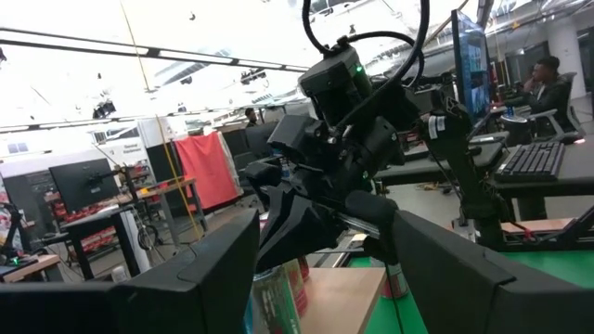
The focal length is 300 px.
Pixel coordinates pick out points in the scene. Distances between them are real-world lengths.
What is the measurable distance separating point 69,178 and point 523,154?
324.8cm

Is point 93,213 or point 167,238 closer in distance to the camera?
point 93,213

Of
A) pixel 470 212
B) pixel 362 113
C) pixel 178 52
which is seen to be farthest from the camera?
pixel 178 52

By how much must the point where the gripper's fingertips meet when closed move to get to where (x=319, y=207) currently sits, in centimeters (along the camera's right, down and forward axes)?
(0.7, 1.3, 14.6)

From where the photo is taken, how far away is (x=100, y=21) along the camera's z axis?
3102 mm

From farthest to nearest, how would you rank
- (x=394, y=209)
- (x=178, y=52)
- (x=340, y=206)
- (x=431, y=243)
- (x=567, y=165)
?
(x=178, y=52) > (x=567, y=165) > (x=340, y=206) > (x=394, y=209) > (x=431, y=243)

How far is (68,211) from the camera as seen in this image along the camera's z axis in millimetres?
2543

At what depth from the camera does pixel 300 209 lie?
0.865ft

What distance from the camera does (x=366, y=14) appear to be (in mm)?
4511

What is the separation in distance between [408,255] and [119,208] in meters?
3.475

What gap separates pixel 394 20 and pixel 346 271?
5.061 metres

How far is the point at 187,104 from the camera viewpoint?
505.5cm

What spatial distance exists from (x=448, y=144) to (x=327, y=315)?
1.233 feet

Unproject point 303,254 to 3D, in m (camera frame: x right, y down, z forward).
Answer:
(0.003, 0.077, 0.274)

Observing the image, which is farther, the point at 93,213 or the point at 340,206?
the point at 93,213

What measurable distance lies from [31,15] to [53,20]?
0.154m

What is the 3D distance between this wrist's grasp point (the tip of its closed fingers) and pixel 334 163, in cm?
16.5

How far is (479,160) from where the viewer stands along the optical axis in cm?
104.9

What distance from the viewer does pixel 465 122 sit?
0.515 meters

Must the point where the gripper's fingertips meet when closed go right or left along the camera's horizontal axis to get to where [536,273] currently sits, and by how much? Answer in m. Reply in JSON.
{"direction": "right", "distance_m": 0.039}

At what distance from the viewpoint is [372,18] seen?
455.0 centimetres

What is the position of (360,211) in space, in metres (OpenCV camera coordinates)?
(0.046, 0.032, 0.226)

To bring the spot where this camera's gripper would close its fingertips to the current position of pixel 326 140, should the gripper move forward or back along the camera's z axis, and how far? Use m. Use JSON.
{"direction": "forward", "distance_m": 0.144}

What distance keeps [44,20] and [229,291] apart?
387.7 cm

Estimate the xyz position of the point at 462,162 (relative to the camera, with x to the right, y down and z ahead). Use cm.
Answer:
(32.3, -1.4, 59.2)

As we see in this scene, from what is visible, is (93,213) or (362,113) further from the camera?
(93,213)

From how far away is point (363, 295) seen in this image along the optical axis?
424mm
